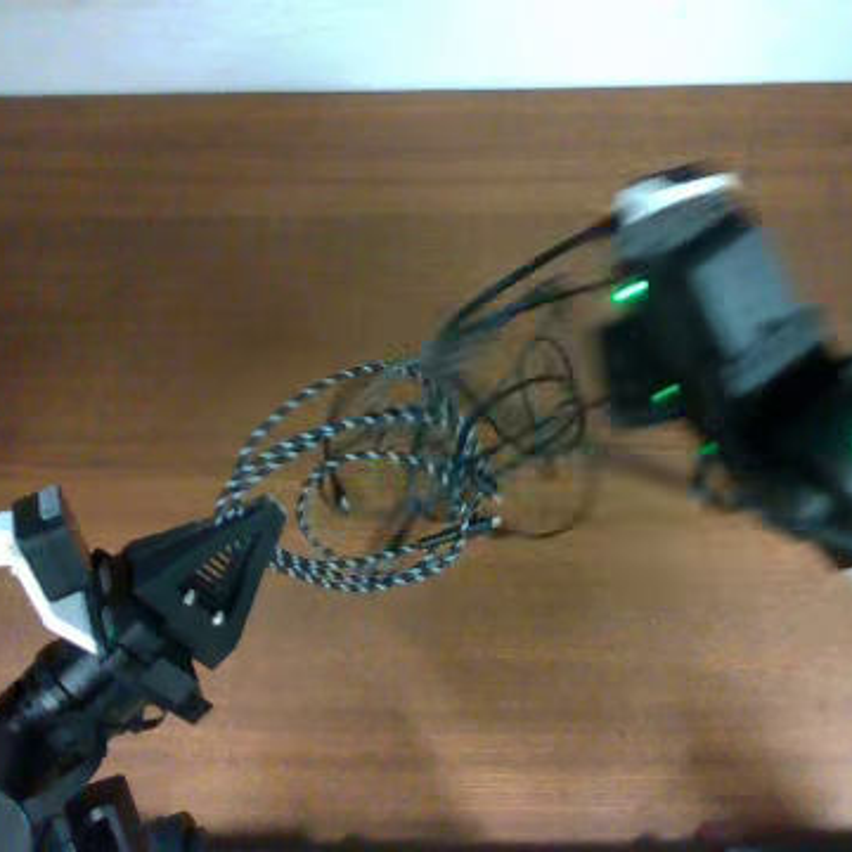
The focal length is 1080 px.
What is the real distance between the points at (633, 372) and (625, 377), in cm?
0.4
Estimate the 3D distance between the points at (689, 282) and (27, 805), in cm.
36.3
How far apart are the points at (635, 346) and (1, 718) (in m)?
0.374
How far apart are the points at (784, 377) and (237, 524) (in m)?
0.280
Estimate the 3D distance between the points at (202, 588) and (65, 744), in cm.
10.2
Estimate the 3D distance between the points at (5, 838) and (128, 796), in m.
0.116
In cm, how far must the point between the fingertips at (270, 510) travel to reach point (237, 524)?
2.0
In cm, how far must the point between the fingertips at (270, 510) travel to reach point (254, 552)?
2.4
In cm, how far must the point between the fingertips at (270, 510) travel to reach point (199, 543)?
4.1
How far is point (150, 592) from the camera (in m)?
0.532
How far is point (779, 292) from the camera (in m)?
0.439
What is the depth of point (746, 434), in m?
0.447
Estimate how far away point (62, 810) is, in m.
0.563
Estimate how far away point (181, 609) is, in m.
0.553
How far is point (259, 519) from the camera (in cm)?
56.1
